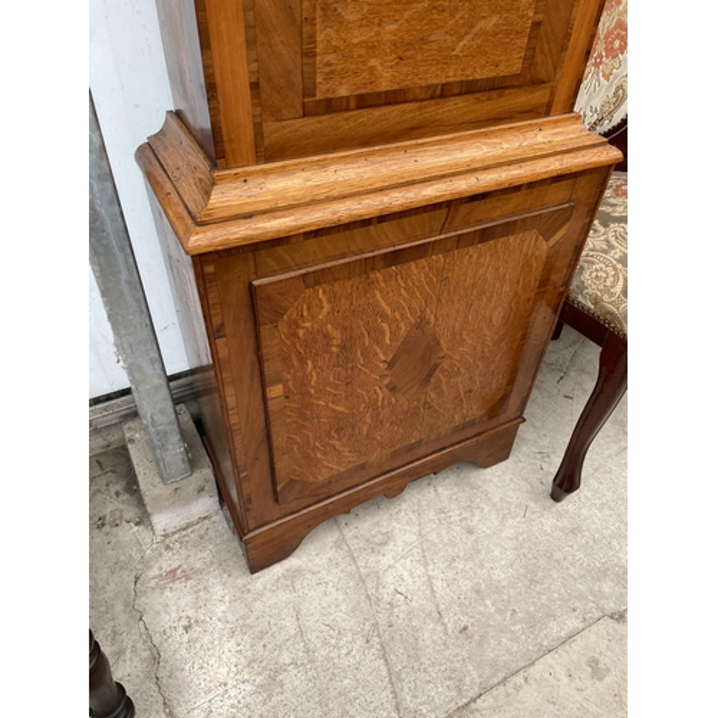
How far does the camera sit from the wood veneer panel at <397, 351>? 1.080 m
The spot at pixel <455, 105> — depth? 0.931 m
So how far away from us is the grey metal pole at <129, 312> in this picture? 1.143 m
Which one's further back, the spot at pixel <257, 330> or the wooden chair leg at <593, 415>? the wooden chair leg at <593, 415>
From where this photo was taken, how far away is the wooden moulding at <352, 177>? 0.894 m
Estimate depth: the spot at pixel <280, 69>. 0.822 m
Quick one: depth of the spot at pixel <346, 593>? 1.259 m
